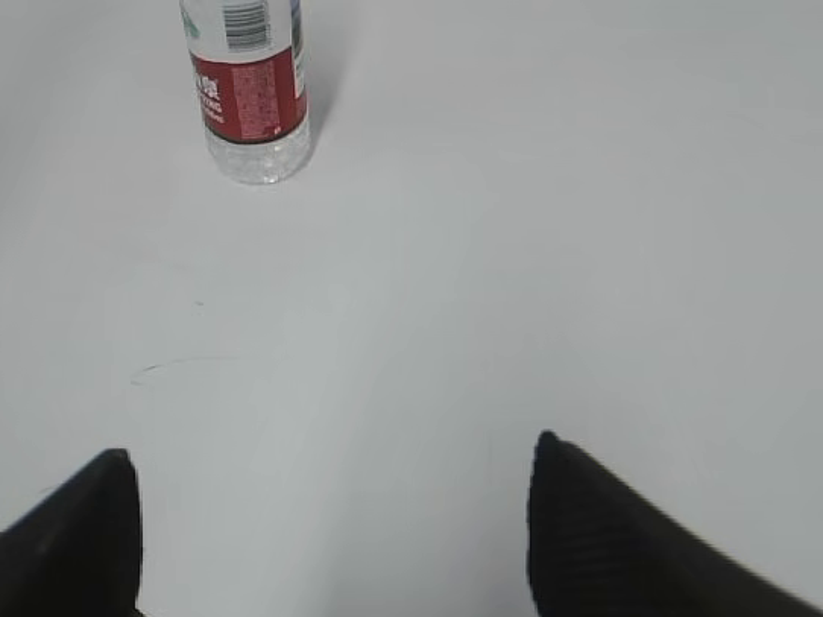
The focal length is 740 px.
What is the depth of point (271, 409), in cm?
37.2
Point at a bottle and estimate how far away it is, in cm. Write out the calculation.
Pixel: (249, 91)
Opposite edges: (197, 94), (306, 86)
Apparent size = √((306 − 197)² + (94 − 86)²) = 109 px
Physical size ≈ 6.0 cm
Distance = focal length × physical size / apparent size = 740 × 6.0 / 109 = 40.7 cm
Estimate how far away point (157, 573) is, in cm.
32.7
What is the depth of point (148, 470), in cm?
35.4
